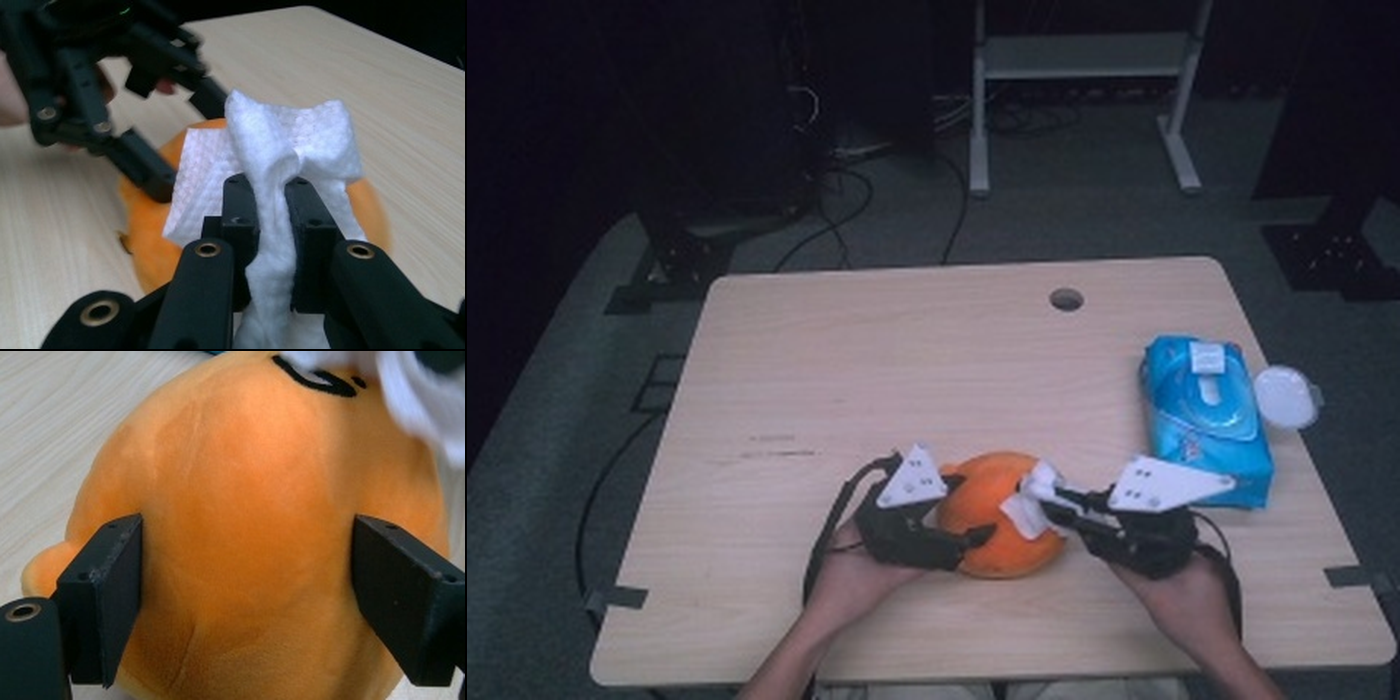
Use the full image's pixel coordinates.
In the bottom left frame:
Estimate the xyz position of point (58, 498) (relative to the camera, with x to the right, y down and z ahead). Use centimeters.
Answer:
(-10.0, -1.5, 20.1)

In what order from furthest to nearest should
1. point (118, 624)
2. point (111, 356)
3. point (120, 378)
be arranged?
point (111, 356) → point (120, 378) → point (118, 624)

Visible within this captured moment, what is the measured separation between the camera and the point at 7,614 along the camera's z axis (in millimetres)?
59

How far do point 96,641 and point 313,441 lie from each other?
0.209ft

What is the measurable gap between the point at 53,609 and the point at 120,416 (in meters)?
0.22

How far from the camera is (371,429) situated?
0.303 feet

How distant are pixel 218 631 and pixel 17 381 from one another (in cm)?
29.3

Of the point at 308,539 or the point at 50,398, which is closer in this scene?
the point at 308,539

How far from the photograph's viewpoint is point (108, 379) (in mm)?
280

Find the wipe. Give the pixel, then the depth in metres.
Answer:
(436, 392), 0.097 metres

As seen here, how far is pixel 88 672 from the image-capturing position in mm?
63

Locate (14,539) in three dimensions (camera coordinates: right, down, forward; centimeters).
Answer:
(-11.5, 0.7, 18.2)

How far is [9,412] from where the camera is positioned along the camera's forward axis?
248 mm

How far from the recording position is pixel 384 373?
0.285ft

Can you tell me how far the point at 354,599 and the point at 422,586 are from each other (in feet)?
0.07

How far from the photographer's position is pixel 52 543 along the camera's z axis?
7.14 inches

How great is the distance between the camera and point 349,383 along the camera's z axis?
0.304ft

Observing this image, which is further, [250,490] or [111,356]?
[111,356]
